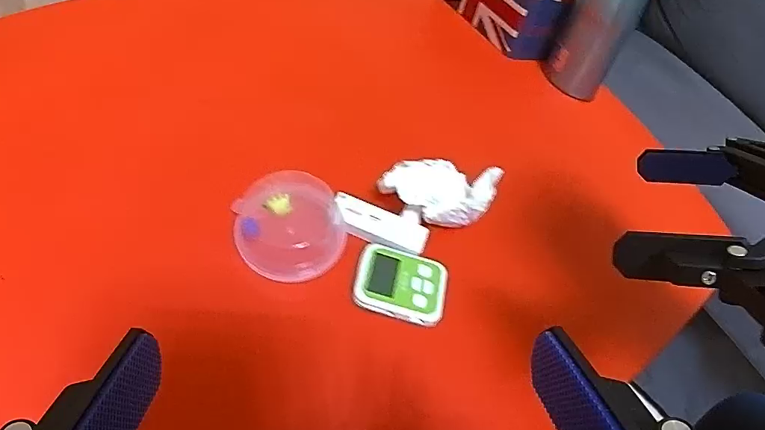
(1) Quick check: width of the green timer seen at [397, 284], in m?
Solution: About 0.049 m.
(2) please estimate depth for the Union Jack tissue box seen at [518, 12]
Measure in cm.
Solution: About 42.6 cm.
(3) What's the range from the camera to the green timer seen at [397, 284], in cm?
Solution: About 24.0 cm.
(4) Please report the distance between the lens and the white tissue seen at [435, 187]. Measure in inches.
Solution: About 10.4 in.
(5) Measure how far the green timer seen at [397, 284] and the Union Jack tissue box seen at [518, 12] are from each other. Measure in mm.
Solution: About 344 mm.
